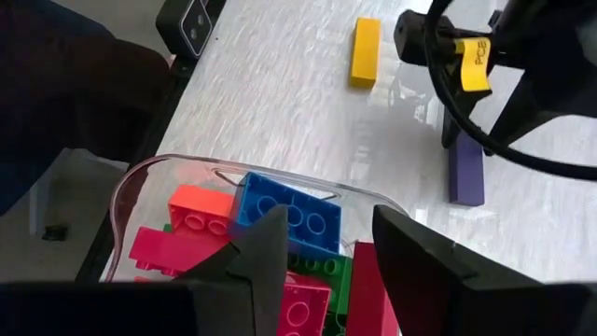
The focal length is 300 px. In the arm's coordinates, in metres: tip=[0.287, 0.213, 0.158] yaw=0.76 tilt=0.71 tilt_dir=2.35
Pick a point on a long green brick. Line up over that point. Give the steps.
Long green brick: at (332, 270)
Going straight down, the gripper lands at: (318, 244)
Offset right in the image ≈ 0.008 m
Offset up in the image ≈ -0.015 m
Image right, in the arm's axes = (cos(yaw), sin(yaw)) = (cos(0.76), sin(0.76)) = (0.725, 0.689)
Image up, in the arm's axes = (-sin(yaw), cos(yaw)) = (-0.689, 0.725)
Move = offset right × image right + offset up × image up = 0.008 × (0.725, 0.689) + (-0.015) × (-0.689, 0.725) = (0.016, -0.005) m
Target = tip + move = (0.287, 0.213) + (0.016, -0.005) = (0.303, 0.208) m
Length of the move = √(0.016² + (-0.005)²) = 0.017 m
Lined up before the move (within 0.02 m)? 0.017 < 0.02, so yes
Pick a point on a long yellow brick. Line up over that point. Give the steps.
Long yellow brick: at (367, 31)
Going straight down, the gripper lands at: (318, 244)
Offset right in the image ≈ 0.061 m
Offset up in the image ≈ 0.228 m
Image right, in the arm's axes = (cos(yaw), sin(yaw)) = (cos(0.76), sin(0.76)) = (0.725, 0.689)
Image up, in the arm's axes = (-sin(yaw), cos(yaw)) = (-0.689, 0.725)
Move = offset right × image right + offset up × image up = 0.061 × (0.725, 0.689) + 0.228 × (-0.689, 0.725) = (-0.113, 0.207) m
Target = tip + move = (0.287, 0.213) + (-0.113, 0.207) = (0.174, 0.420) m
Length of the move = √((-0.113)² + 0.207²) = 0.236 m
Lined up before the move (within 0.02 m)? 0.236 ≥ 0.02, so no
